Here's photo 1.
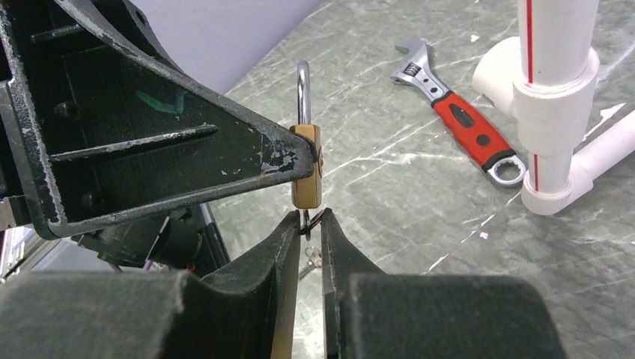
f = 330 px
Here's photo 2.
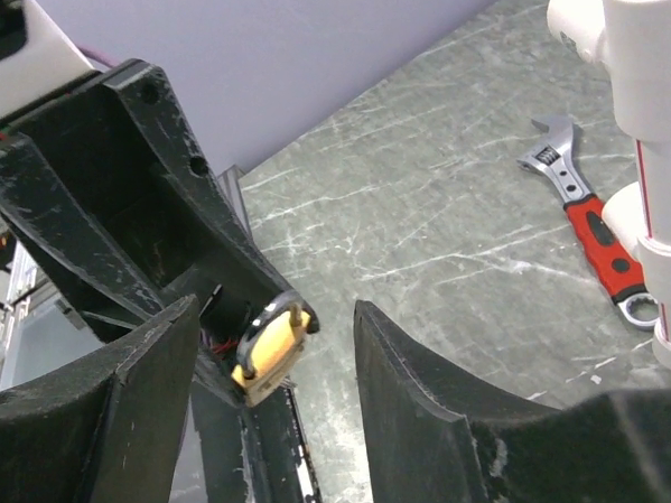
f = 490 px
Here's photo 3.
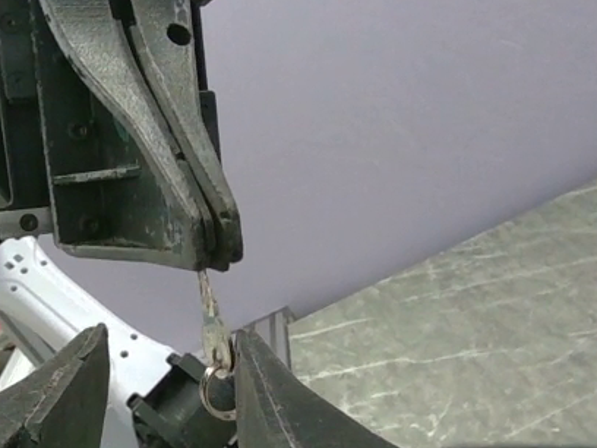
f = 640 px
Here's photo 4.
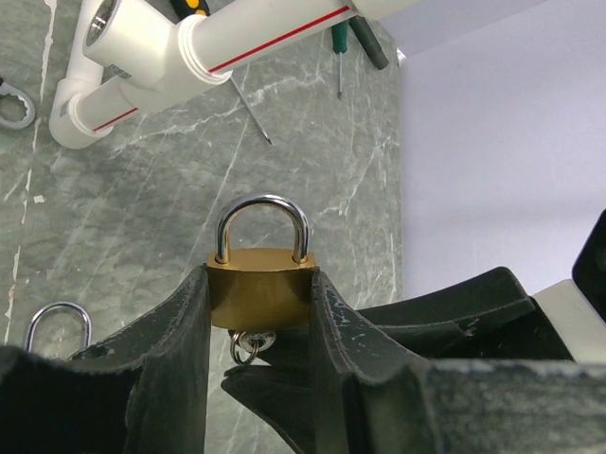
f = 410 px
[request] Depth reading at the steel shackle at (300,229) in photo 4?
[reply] 13.3 centimetres
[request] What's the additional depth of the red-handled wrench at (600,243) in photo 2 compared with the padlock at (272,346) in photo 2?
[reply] 25.8 centimetres
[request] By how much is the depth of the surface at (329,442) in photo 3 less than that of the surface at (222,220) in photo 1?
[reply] 40.4 centimetres
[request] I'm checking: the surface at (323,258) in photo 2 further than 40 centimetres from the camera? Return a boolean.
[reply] true
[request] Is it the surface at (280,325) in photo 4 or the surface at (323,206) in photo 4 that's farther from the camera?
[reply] the surface at (323,206) in photo 4
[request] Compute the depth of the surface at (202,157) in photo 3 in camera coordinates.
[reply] 15.4 centimetres
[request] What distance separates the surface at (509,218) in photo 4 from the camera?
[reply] 69.6 centimetres
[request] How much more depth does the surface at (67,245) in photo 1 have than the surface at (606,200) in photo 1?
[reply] 39.3 centimetres
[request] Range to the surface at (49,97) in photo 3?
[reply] 18.9 centimetres
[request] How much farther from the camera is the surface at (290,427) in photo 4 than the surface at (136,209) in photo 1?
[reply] 4.6 centimetres
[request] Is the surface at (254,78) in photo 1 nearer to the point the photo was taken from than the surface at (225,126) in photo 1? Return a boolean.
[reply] false
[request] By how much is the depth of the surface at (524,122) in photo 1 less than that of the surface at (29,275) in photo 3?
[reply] 34.0 centimetres
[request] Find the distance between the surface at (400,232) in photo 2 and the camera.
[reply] 56.7 centimetres
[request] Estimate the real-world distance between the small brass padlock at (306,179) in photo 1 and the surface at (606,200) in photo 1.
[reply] 28.9 centimetres
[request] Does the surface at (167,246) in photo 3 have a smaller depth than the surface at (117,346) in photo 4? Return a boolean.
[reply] false
